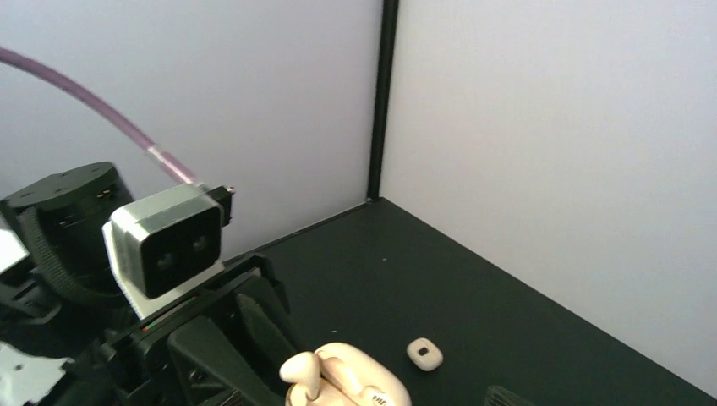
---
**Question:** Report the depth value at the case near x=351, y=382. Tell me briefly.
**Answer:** It's about 17.4 centimetres away.

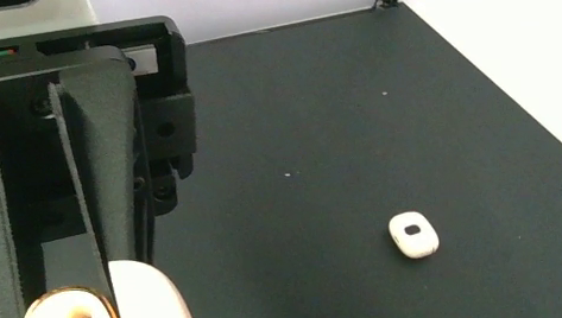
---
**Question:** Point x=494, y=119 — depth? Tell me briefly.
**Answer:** Roughly 76.6 centimetres from the viewpoint.

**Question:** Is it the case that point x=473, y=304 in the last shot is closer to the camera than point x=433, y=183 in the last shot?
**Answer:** Yep.

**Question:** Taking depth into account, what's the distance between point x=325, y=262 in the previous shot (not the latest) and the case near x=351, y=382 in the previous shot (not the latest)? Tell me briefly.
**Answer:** Best guess: 63.4 centimetres.

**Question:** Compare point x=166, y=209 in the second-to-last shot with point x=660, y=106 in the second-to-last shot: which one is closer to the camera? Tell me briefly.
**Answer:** Point x=166, y=209 in the second-to-last shot sits closer.

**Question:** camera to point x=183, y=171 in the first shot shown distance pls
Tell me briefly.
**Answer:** Around 20.9 centimetres.

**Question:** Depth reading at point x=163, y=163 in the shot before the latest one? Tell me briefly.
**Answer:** 21.4 centimetres from the camera.

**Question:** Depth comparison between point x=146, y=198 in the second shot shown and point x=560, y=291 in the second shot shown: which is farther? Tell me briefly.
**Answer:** The more distant is point x=560, y=291 in the second shot shown.

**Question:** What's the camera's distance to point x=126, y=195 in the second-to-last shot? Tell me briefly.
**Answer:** 23.3 centimetres, roughly.

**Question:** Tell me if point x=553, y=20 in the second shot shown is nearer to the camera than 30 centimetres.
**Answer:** Nope.

